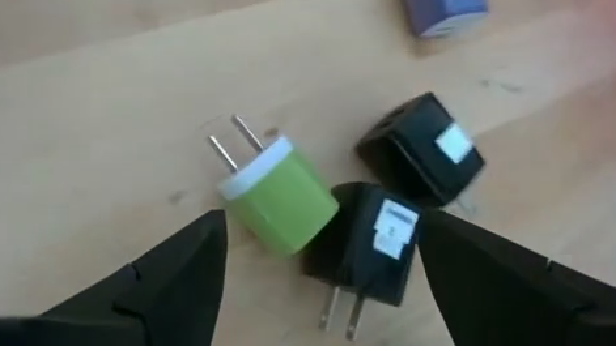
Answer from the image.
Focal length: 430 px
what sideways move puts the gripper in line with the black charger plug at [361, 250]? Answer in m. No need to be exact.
Right: 0.02 m.
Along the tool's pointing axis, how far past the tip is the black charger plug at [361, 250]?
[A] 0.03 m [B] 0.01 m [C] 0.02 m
[A] 0.03 m
